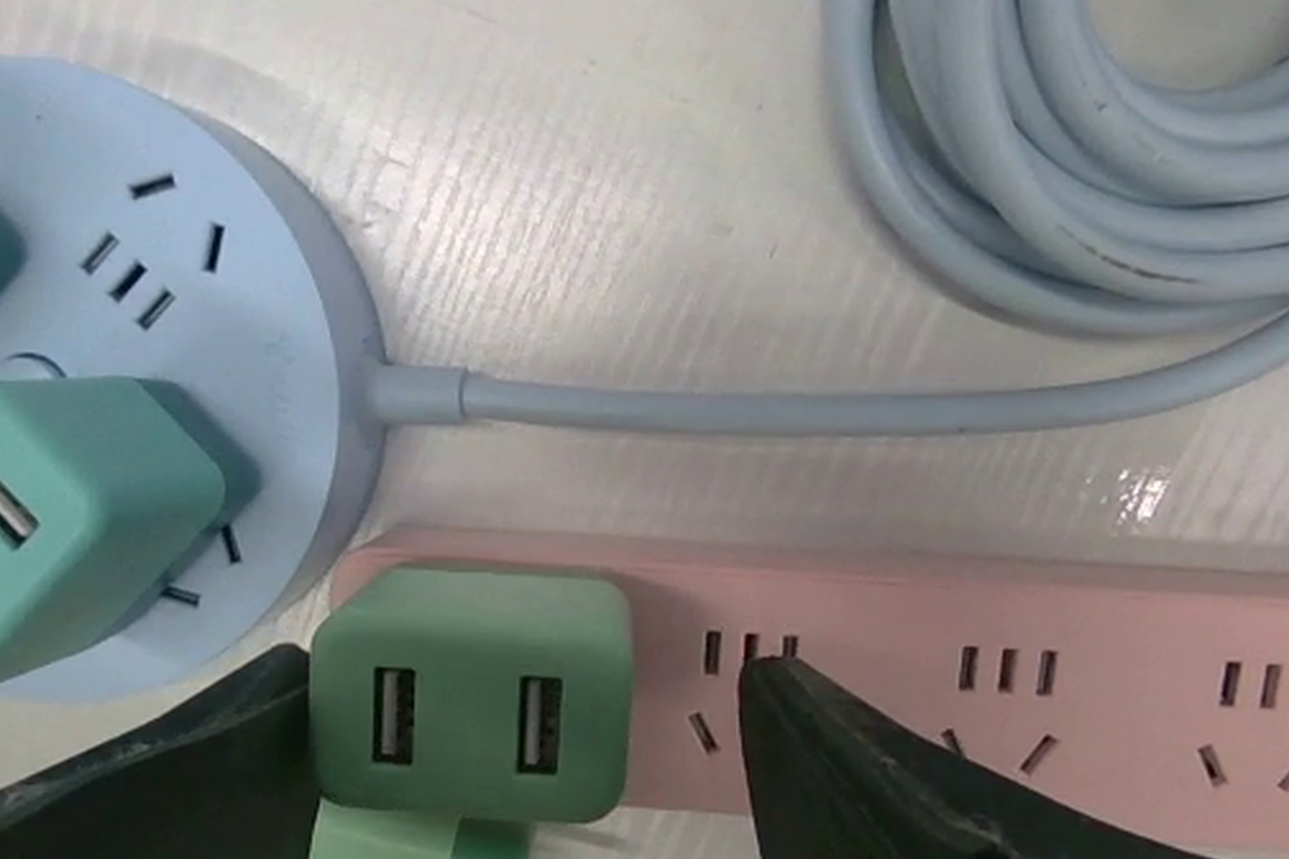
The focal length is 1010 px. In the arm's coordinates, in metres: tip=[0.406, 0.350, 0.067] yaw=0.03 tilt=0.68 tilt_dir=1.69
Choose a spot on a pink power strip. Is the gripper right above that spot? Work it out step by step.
Pink power strip: pixel (1190, 709)
Where the gripper would land: (533, 661)
Offset right in the image ≈ 0.107 m
Offset up in the image ≈ -0.011 m
Image right, in the arm's axes = (cos(yaw), sin(yaw)) = (cos(0.03), sin(0.03)) = (1.000, 0.030)
Image up, in the arm's axes = (-sin(yaw), cos(yaw)) = (-0.030, 1.000)
Move = offset right · image right + offset up · image up = 0.107 · (1.000, 0.030) + (-0.011) · (-0.030, 1.000) = (0.107, -0.008) m
Target = tip + move = (0.406, 0.350) + (0.107, -0.008) = (0.513, 0.342) m
Length of the move = √(0.107² + (-0.008)²) = 0.107 m
Lined up (within 0.02 m)? 0.107 ≥ 0.02, so no
